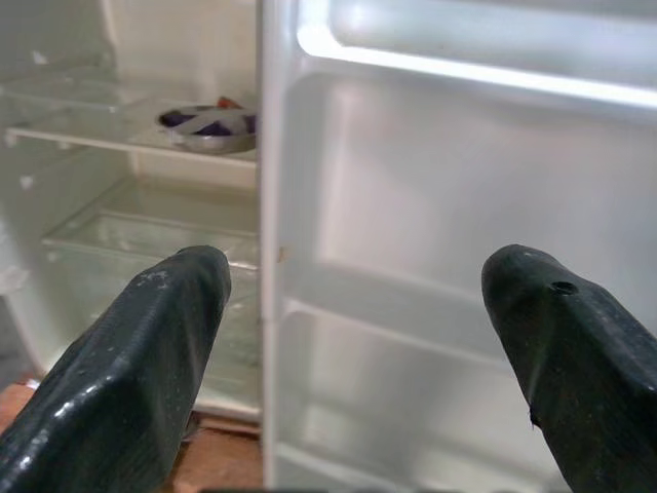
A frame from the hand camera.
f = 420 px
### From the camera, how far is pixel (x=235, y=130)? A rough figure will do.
54 cm

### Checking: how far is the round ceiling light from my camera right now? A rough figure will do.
not visible

